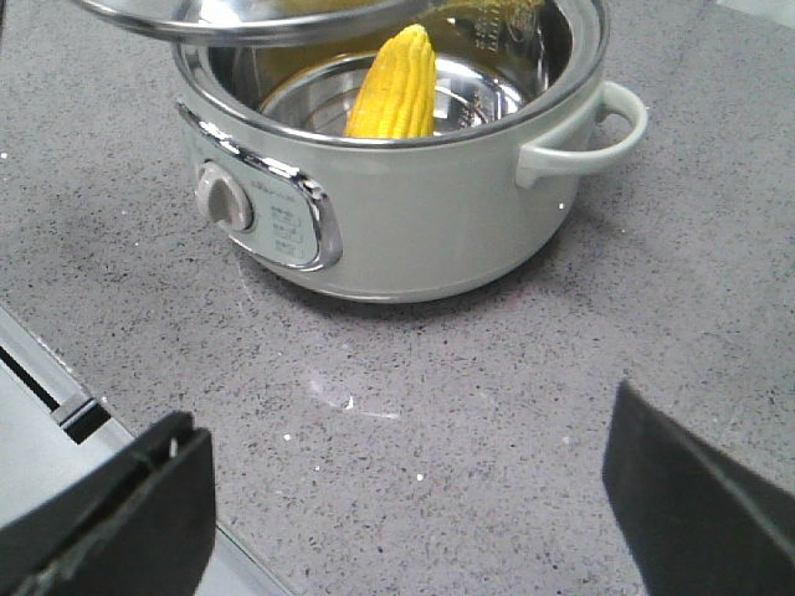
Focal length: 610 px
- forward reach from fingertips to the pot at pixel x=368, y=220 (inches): 7.6
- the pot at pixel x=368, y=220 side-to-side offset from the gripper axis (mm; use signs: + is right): -17
